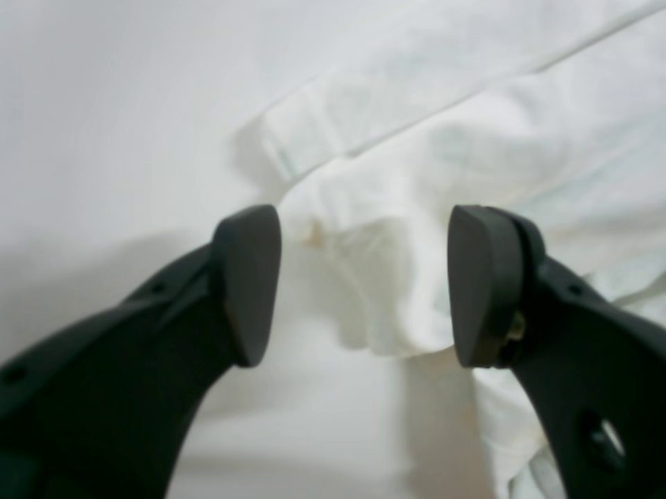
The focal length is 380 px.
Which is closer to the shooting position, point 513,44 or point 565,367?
point 565,367

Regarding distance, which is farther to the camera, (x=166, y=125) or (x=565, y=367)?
(x=166, y=125)

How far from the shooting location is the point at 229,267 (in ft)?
0.28

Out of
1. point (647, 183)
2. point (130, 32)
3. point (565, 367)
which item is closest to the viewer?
point (565, 367)

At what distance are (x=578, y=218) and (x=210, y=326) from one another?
129mm

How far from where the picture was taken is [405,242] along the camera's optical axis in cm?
14.7

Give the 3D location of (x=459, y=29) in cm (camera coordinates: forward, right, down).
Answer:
(13.5, 4.7, -8.1)

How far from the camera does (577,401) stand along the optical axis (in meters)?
0.07

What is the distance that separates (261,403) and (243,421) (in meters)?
0.02

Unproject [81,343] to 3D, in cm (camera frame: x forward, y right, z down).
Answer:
(6.2, -3.8, 1.5)

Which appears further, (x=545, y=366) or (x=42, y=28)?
(x=42, y=28)

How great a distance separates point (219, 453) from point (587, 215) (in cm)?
23.1

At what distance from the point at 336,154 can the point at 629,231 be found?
0.12 meters

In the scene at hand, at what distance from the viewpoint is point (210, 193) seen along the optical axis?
0.18 m

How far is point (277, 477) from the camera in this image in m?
0.22

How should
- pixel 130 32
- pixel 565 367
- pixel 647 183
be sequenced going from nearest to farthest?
pixel 565 367 < pixel 647 183 < pixel 130 32

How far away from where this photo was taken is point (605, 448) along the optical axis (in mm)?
62

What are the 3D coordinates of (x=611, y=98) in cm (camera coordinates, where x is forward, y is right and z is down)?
(12.1, 9.7, -5.3)

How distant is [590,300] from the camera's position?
66 millimetres

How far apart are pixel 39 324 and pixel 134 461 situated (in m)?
0.23

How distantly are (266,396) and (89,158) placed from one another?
5.99 inches

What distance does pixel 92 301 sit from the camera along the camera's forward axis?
0.752 feet

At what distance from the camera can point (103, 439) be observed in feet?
0.21
